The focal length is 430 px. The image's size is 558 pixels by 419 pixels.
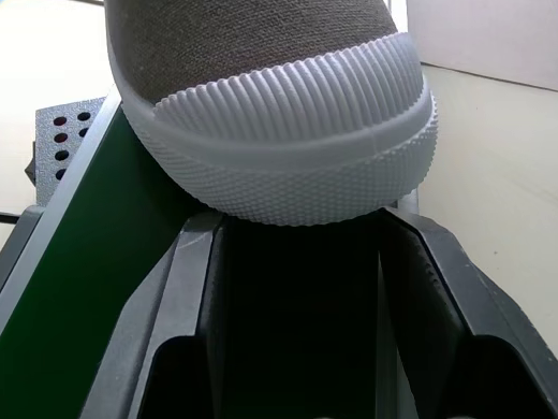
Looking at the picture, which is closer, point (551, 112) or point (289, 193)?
point (289, 193)

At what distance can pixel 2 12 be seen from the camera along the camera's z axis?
22.3cm

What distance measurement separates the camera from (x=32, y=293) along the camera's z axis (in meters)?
0.077

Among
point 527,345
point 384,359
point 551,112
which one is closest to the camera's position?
point 527,345

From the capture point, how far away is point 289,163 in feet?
0.237

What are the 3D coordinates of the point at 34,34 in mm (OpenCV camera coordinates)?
(-126, -91, 211)

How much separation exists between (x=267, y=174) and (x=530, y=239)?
0.110m

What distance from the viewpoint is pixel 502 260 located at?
13.6 centimetres

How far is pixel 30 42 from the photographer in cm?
20.8

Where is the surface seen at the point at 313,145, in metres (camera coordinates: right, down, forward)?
(0.006, -0.011, 0.070)

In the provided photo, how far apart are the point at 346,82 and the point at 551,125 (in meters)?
0.144

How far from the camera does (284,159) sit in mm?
72

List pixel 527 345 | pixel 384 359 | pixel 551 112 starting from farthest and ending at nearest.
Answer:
pixel 551 112 → pixel 384 359 → pixel 527 345

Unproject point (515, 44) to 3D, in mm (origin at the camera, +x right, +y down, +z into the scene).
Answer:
(113, -79, 201)

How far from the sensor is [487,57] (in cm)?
19.6

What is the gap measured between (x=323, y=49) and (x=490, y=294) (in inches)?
1.93

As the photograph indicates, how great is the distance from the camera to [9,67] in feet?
0.644

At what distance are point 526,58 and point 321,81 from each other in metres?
0.173

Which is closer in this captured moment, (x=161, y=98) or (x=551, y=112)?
(x=161, y=98)

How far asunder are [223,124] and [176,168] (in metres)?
0.018

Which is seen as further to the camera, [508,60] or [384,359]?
[508,60]

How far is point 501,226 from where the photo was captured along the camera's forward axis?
0.471ft
